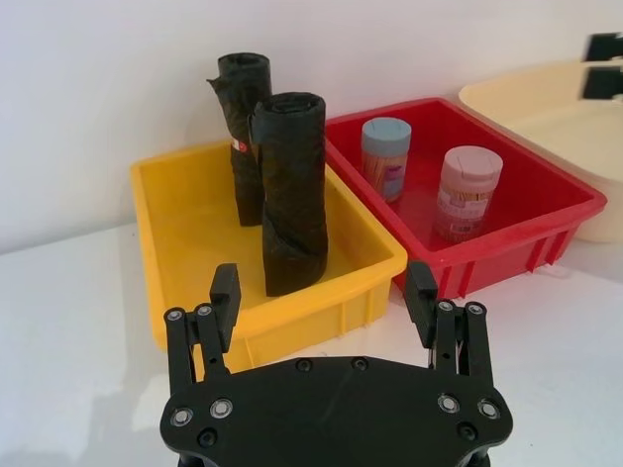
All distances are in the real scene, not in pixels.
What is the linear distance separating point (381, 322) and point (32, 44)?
36.0 centimetres

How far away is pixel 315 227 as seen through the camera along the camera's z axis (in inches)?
12.54

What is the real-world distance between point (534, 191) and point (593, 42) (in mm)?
133

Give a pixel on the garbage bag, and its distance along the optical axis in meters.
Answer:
(292, 195), 0.290 meters

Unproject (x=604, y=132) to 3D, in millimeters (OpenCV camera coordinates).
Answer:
(411, -142, 543)

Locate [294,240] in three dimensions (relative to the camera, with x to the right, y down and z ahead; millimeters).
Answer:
(-14, 6, 318)

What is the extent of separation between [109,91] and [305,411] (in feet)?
1.181

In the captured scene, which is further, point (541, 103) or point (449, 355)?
point (541, 103)

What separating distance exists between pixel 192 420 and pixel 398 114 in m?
0.436

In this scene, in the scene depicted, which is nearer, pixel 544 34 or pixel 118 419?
pixel 118 419

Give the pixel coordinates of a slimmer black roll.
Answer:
(243, 107)

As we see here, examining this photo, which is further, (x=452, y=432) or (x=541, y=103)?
(x=541, y=103)

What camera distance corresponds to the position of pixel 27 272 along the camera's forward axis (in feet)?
1.249

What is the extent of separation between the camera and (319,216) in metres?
0.316

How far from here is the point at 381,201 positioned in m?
0.330

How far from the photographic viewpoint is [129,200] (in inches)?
17.06

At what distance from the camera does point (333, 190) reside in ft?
1.172

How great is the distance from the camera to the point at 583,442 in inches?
9.73

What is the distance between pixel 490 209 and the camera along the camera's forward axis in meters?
0.419
